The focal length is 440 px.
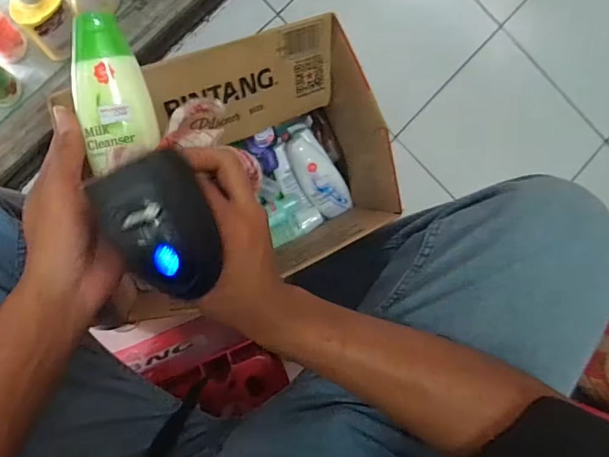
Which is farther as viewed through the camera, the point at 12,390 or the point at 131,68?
the point at 131,68

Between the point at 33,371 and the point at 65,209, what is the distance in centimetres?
10.1

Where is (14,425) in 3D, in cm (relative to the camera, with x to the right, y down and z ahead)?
(-17.9, 12.1, 26.6)

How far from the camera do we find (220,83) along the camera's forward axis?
478 mm

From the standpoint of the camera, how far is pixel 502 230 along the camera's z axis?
0.38 m

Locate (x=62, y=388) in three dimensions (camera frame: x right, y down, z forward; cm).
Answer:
(-18.5, 12.1, 33.0)

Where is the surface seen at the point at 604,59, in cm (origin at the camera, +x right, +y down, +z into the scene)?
(75.1, -43.3, 117.8)

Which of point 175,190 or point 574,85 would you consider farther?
point 574,85

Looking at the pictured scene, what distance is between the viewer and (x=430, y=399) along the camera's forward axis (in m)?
0.32

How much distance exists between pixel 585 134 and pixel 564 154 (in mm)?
52

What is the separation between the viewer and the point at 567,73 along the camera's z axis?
128.1 centimetres

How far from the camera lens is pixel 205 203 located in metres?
0.27

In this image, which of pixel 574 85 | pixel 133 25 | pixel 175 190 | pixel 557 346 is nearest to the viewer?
pixel 175 190

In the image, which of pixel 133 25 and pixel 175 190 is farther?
pixel 133 25

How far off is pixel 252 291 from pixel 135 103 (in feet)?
0.51

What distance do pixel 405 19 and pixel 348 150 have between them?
0.41 m

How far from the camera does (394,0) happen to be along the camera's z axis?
83.9 cm

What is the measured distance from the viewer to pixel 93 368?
1.184 ft

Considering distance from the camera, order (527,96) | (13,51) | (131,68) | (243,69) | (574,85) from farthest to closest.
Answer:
(574,85), (527,96), (13,51), (243,69), (131,68)

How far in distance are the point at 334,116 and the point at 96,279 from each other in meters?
0.42

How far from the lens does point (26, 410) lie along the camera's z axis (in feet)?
0.89

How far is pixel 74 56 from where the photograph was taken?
0.906 ft

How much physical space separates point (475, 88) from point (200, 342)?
0.82 meters
